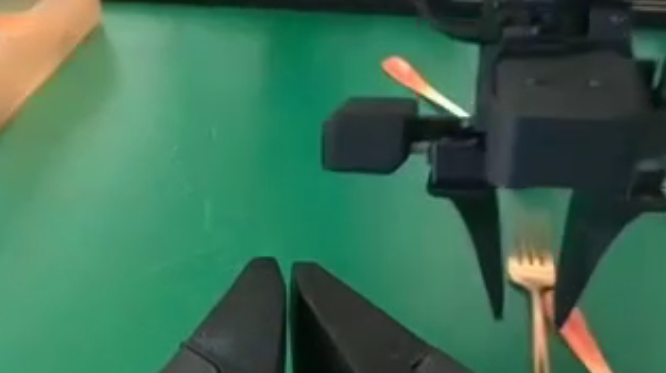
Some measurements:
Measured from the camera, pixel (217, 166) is 476 mm away.
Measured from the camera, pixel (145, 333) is 362 mm away.
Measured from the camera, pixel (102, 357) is 350 mm away.
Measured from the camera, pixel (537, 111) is 238 mm away.
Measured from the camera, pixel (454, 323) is 372 mm away.
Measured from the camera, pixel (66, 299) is 379 mm away.
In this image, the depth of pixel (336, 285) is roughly 97 mm.
